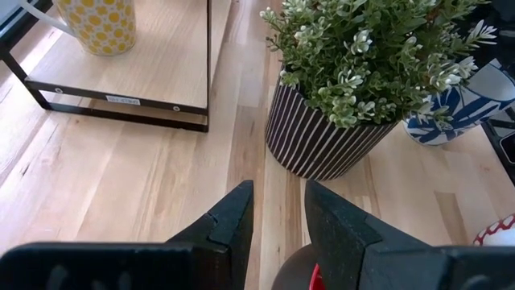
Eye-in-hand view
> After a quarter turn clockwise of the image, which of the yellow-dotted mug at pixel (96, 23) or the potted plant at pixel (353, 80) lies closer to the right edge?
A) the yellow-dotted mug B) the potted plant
A) the yellow-dotted mug
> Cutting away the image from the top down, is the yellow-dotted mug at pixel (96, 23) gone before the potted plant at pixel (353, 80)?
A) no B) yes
B) yes
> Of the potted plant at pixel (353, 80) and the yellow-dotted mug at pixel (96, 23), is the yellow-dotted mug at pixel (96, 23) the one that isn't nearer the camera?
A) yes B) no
A) yes
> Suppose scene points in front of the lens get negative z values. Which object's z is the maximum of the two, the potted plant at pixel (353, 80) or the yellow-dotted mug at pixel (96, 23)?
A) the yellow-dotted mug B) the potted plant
B) the potted plant
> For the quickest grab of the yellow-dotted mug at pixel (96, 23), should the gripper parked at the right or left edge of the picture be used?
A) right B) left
B) left
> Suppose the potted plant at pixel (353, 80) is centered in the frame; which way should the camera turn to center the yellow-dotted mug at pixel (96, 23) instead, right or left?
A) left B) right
A) left
